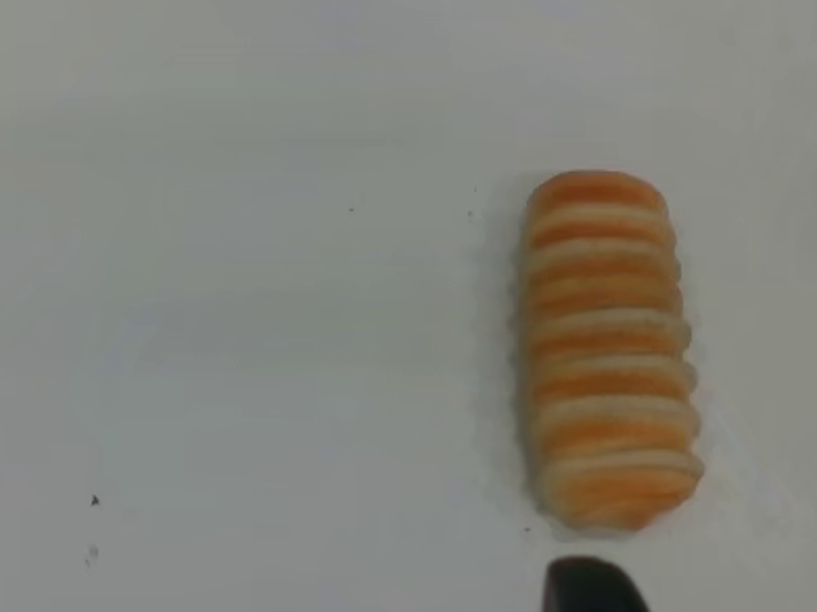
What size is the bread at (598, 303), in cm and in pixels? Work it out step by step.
Actual size ≈ 14.4 cm
Edge pixels: (587, 172), (619, 532)
Size in the image = √((619 − 587)² + (532 − 172)²) = 361 px
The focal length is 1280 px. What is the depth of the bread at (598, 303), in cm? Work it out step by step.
Distance = focal length × actual size / size in the image = 1280 × 14.4 / 361 = 51.1 cm
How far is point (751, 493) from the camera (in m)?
0.494
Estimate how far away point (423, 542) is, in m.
0.486
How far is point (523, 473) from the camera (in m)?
0.498
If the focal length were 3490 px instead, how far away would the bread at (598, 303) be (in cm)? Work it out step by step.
Distance = focal length × actual size / size in the image = 3490 × 14.4 / 361 = 139.2 cm
